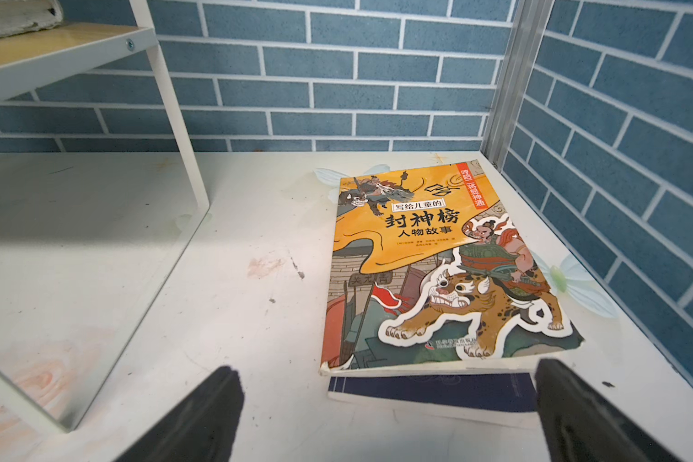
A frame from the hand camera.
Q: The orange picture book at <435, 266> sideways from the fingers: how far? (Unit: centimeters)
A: For the orange picture book at <435, 266>: 4.8 centimeters to the right.
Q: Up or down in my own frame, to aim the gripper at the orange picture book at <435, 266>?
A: In gripper coordinates, pointing straight at the orange picture book at <435, 266> requires the gripper to move down.
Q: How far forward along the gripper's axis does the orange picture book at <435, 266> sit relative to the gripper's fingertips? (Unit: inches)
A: I'd say 6.1 inches.
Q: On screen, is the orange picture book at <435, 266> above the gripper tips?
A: Yes.
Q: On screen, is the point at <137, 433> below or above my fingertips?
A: The point at <137, 433> appears below the fingertips in the picture.
